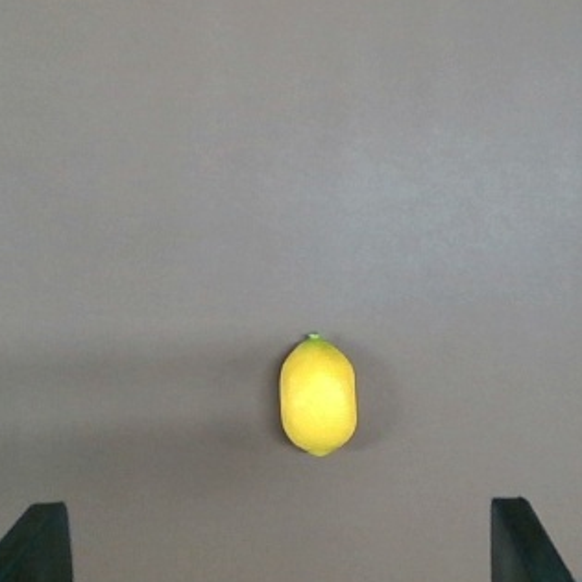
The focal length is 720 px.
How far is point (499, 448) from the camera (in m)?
0.582
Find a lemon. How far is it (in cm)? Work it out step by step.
Pixel: (318, 401)
Endpoints: (317, 335), (317, 455)
Size in the image = 455 - 335 = 120 px
Actual size ~ 9.0 cm
Distance = focal length * actual size / size in the image = 720 * 9.0 / 120 = 54.0 cm
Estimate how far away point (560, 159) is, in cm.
58.5
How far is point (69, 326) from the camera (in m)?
0.584
